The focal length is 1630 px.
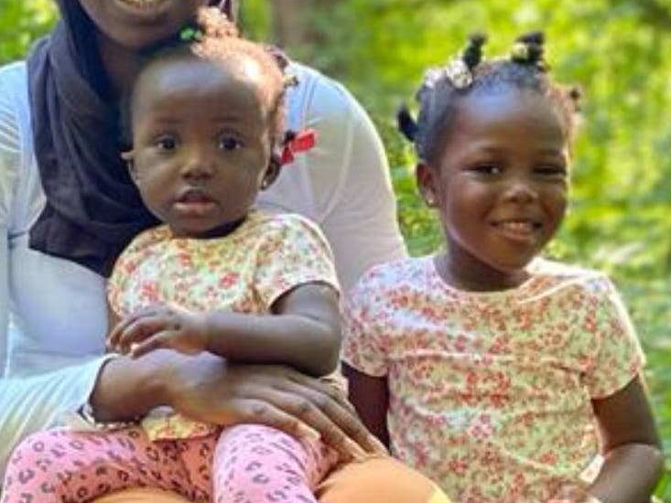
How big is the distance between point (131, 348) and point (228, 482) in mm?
269

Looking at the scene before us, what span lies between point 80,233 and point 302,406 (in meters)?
0.56

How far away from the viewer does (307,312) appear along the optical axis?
8.09ft

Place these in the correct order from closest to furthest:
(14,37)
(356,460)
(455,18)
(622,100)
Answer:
(356,460), (14,37), (622,100), (455,18)

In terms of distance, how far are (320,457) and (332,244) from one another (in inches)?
24.3

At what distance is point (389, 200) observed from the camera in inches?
116

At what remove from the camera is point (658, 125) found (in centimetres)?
1124

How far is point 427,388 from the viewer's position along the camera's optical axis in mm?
2730

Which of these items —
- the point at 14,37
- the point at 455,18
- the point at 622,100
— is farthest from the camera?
the point at 455,18

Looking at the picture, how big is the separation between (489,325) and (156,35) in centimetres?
73

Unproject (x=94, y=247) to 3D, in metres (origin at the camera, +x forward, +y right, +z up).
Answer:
(2.67, -0.40, 0.01)

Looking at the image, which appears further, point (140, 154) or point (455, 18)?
point (455, 18)

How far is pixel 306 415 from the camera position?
7.66 ft

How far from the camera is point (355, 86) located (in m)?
8.57

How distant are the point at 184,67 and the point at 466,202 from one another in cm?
52

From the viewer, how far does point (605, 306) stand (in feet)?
8.94

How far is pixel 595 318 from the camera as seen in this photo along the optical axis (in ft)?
8.90

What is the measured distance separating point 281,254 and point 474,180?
14.5 inches

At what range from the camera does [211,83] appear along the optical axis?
2491mm

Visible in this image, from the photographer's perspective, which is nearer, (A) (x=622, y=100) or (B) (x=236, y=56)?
(B) (x=236, y=56)

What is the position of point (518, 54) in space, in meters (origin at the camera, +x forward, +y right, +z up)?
(2.75, 0.30, 0.33)

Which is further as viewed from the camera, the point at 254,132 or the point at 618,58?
the point at 618,58

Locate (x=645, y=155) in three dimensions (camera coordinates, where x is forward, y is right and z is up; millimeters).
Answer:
(10492, 1950, 613)
